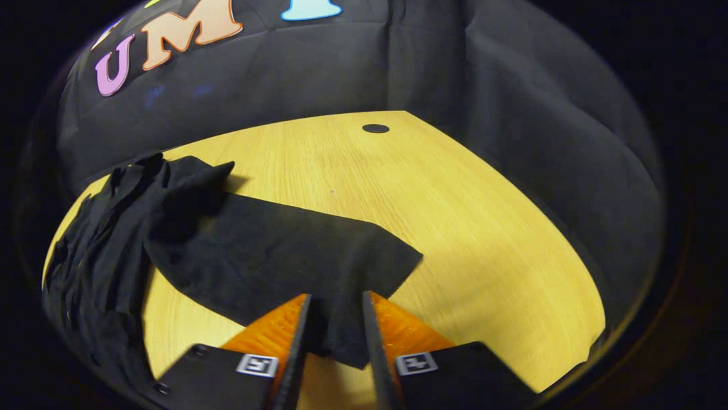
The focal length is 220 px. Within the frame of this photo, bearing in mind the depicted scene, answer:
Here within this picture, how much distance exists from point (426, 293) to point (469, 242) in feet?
0.24

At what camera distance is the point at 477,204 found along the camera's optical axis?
0.24 meters

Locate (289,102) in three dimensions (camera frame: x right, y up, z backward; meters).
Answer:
(-0.188, 0.323, -0.527)

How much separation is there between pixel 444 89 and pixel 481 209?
1.732 feet

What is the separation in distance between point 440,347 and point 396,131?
401 millimetres

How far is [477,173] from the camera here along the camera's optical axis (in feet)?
0.96

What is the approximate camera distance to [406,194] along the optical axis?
242 millimetres

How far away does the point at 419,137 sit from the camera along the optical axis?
0.38 metres

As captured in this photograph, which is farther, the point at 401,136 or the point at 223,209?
the point at 401,136

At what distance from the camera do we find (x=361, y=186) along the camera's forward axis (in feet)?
0.82

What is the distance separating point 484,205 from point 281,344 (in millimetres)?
251

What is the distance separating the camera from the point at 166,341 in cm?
8.5

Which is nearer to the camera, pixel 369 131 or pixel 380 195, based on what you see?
pixel 380 195

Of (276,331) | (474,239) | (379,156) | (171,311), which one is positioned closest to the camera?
(276,331)

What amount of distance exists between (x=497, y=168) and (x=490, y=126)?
0.15 meters

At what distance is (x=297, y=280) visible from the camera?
0.506 feet

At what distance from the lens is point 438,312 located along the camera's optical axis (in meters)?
0.14

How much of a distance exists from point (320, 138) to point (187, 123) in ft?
1.63

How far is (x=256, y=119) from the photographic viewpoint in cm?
53.7

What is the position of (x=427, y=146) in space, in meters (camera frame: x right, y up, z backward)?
(0.107, 0.113, -0.353)

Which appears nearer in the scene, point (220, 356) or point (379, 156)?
point (220, 356)

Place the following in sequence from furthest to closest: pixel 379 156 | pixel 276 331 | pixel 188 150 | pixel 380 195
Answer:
pixel 188 150 → pixel 379 156 → pixel 380 195 → pixel 276 331

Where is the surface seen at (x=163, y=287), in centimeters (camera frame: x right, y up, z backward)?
(-18.2, -8.1, -12.6)
